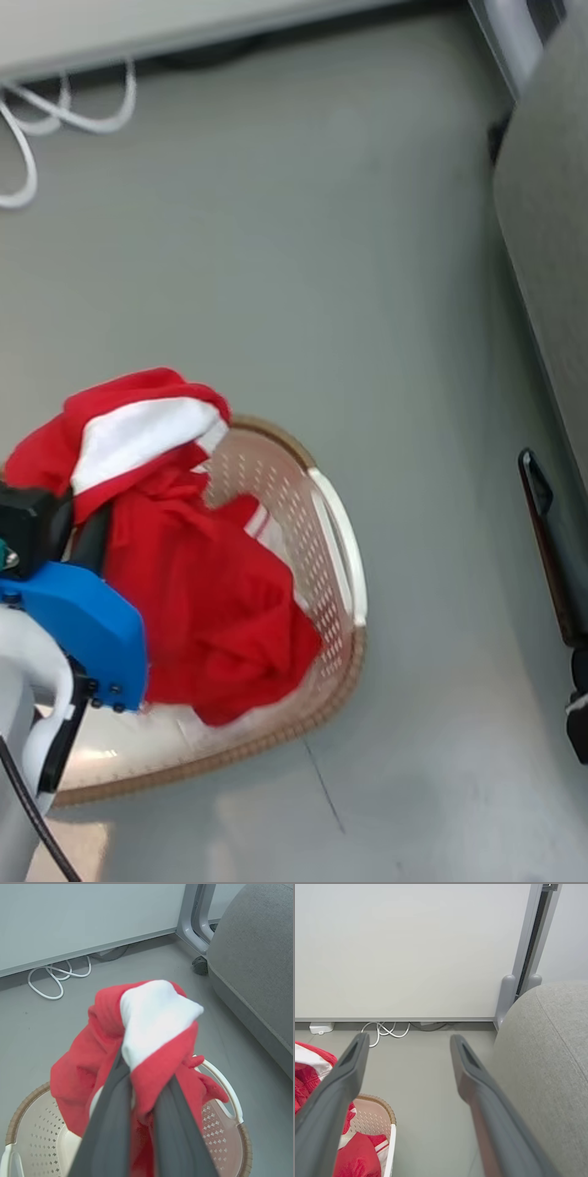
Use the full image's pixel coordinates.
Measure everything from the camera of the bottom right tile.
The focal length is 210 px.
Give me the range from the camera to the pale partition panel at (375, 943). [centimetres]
Roughly 59.0 centimetres.
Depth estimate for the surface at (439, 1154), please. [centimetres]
Close to 47.5 centimetres.
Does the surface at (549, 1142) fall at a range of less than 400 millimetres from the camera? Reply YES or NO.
YES
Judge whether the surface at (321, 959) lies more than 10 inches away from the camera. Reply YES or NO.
YES
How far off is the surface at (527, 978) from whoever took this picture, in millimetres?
Approximately 681 millimetres.
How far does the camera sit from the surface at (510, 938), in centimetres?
60.2 centimetres from the camera.
